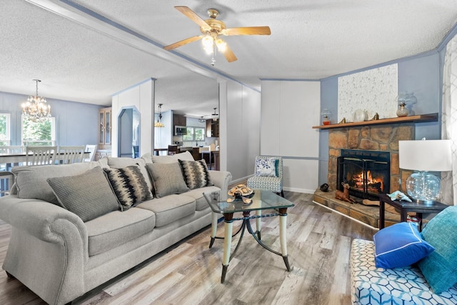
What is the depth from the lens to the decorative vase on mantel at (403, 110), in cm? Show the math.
Edge pixels: (402, 102), (402, 117)
Physical size parallel to the image plane ≈ 22.8 cm
Size in the image = 117 - 102 = 15 px
Focal length ≈ 230 px
Distance = focal length × physical size / size in the image = 230 × 22.8 / 15 = 349.6 cm
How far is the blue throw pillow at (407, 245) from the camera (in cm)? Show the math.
Edge pixels: (374, 248), (434, 248)
Physical size parallel to the image plane ≈ 33.6 cm
Size in the image = 434 - 374 = 60 px
Distance = focal length × physical size / size in the image = 230 × 33.6 / 60 = 128.8 cm
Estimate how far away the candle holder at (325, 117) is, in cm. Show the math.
Edge pixels: (326, 108), (326, 125)
Physical size parallel to the image plane ≈ 35.5 cm
Size in the image = 125 - 108 = 17 px
Distance = focal length × physical size / size in the image = 230 × 35.5 / 17 = 480.3 cm
